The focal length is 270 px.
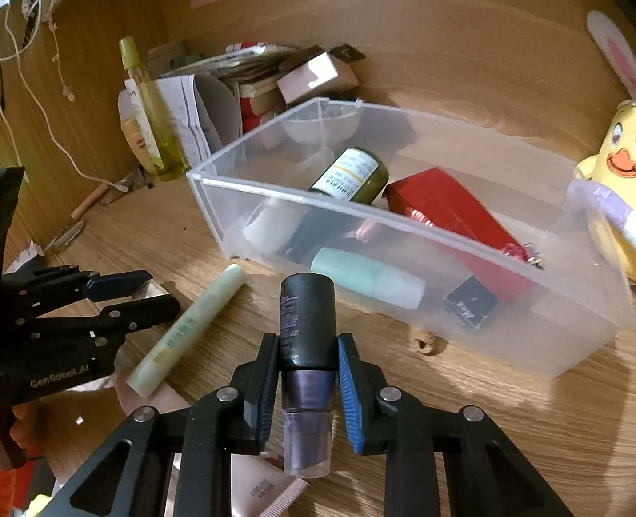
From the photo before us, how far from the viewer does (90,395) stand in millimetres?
127

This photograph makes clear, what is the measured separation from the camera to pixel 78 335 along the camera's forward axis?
0.092m

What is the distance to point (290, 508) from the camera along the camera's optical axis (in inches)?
3.44

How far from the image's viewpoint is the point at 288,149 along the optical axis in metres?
0.223

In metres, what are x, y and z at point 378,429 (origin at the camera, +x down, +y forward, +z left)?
(0.046, 0.063, -0.017)

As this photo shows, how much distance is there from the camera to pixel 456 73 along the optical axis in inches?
9.12

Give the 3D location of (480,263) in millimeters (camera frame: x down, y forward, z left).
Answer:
(1, 92, -62)

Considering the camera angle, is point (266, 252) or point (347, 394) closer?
point (347, 394)

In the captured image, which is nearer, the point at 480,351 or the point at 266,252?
the point at 480,351

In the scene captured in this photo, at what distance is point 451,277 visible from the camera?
0.351 feet

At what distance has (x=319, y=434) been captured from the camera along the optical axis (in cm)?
9.3

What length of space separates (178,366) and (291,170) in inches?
7.16

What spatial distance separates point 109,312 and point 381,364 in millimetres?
154

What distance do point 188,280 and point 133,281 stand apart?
4.4 cm

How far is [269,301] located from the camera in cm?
17.4

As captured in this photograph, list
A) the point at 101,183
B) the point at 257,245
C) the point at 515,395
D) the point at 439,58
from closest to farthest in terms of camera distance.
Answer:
the point at 515,395 < the point at 257,245 < the point at 439,58 < the point at 101,183

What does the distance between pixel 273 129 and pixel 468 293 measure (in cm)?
17.8

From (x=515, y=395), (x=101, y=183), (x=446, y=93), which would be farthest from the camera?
(x=101, y=183)

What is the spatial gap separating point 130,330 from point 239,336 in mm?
67

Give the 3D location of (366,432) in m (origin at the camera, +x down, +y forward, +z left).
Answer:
(0.046, 0.062, -0.014)

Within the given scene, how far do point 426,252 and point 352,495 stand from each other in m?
0.115

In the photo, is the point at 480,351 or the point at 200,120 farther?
the point at 200,120

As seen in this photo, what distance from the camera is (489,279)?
0.095m
